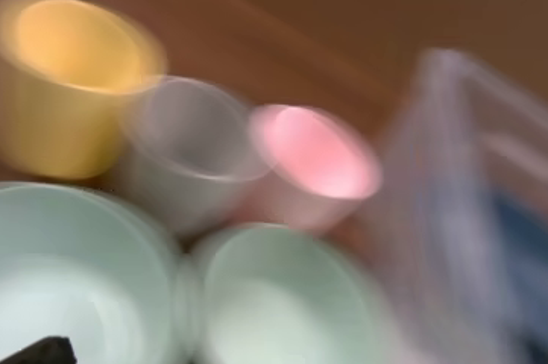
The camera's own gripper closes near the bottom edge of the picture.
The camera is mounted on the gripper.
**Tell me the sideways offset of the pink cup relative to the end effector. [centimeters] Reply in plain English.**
For the pink cup: 0.6 cm to the right.

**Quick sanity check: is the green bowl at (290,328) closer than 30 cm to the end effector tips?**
Yep.

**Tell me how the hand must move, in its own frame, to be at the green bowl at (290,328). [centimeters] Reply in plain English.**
It's 1.5 cm to the left, 14.3 cm down and 16.8 cm forward.

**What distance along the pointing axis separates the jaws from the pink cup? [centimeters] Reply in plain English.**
The pink cup: 21.1 cm.

